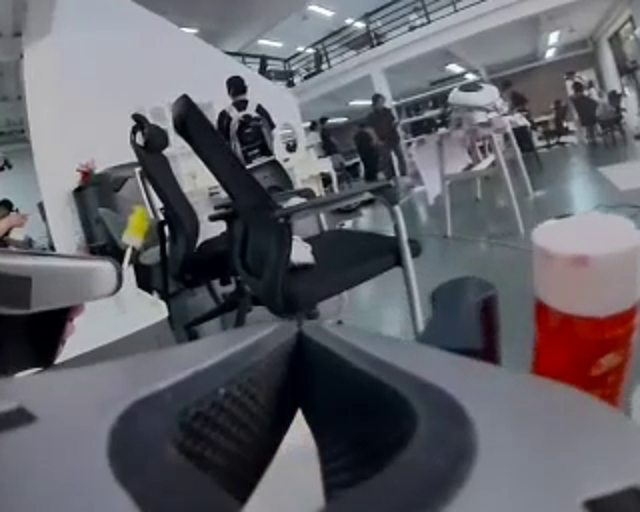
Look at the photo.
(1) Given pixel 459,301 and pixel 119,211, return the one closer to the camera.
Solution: pixel 459,301
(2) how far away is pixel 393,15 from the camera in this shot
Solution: 15.9 ft
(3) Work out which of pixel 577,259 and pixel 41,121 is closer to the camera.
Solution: pixel 577,259
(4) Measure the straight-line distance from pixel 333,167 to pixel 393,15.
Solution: 11.8 ft
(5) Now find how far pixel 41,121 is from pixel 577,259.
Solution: 9.9 ft
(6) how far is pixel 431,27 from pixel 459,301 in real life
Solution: 20.1 ft
